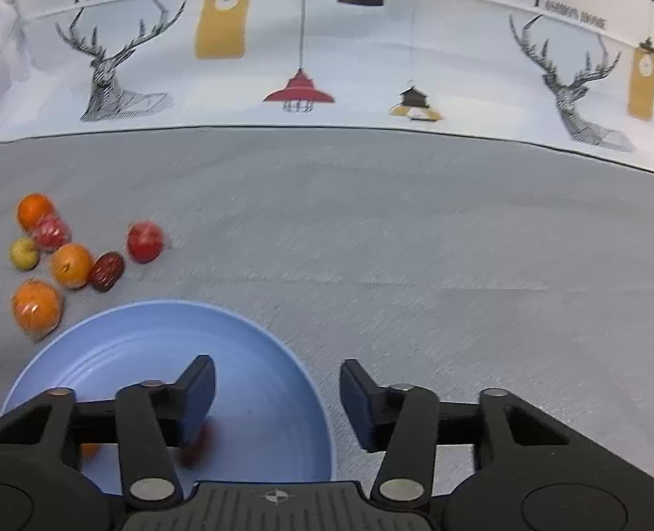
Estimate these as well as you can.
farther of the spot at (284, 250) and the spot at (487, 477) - the spot at (284, 250)
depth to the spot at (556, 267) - 33 cm
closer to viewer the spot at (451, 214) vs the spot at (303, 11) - the spot at (451, 214)
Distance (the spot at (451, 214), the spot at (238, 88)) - 30 cm
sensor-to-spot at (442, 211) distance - 36 cm
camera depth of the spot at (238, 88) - 47 cm
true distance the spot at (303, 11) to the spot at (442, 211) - 30 cm
